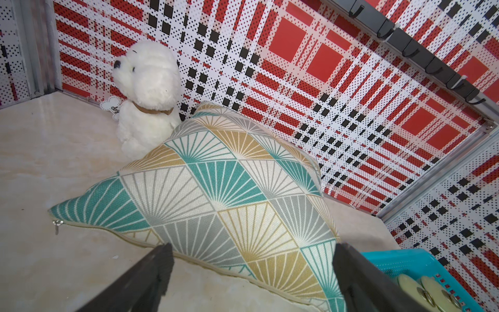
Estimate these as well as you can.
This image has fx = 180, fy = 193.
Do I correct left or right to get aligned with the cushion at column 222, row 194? Left
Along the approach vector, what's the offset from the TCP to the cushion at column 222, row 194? 111mm
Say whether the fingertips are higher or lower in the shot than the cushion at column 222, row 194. Lower
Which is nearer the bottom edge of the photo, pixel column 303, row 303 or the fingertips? Pixel column 303, row 303
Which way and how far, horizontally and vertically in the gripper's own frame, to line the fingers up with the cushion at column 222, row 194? Left 36mm, down 52mm
